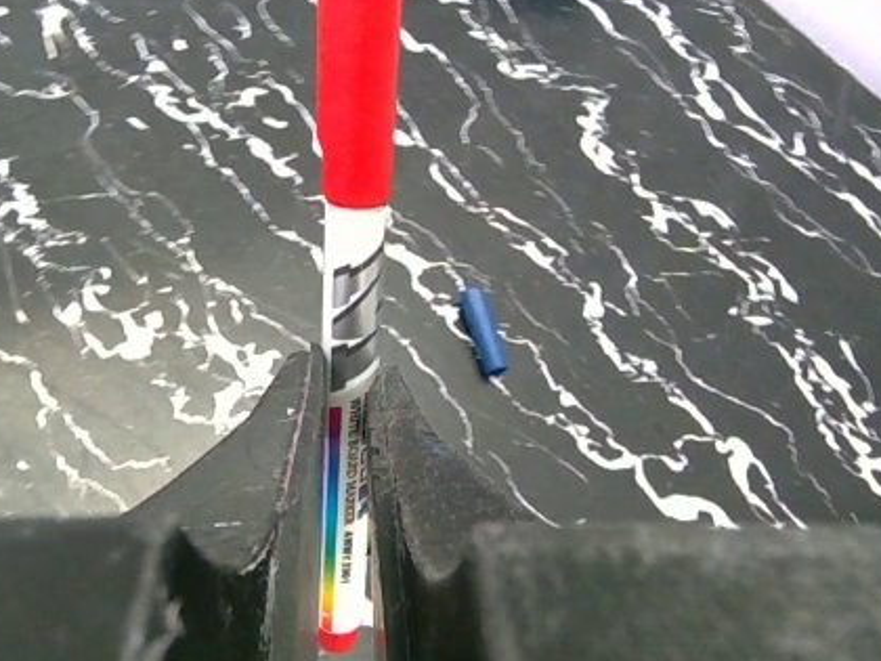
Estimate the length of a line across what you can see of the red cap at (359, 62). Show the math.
Real span ≈ 1.2 cm
Edges: (317, 60), (396, 64)
Span in pixels = sqrt((396 - 317)^2 + (64 - 60)^2) = 79 px
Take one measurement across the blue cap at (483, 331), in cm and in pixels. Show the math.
Real span ≈ 4.2 cm
Edges: (469, 291), (498, 374)
Span in pixels = sqrt((498 - 469)^2 + (374 - 291)^2) = 88 px
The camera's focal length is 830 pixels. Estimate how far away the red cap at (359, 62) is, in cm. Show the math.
Distance = focal length * real span / span in pixels = 830 * 1.2 / 79 = 12.6 cm
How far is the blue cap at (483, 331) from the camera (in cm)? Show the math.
Distance = focal length * real span / span in pixels = 830 * 4.2 / 88 = 39.6 cm
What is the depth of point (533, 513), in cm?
35.4
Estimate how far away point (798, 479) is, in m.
0.40
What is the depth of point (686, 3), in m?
0.58
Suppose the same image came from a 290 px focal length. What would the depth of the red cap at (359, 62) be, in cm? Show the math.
Distance = focal length * real span / span in pixels = 290 * 1.2 / 79 = 4.4 cm
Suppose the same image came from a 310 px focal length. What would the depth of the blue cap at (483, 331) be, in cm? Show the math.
Distance = focal length * real span / span in pixels = 310 * 4.2 / 88 = 14.8 cm
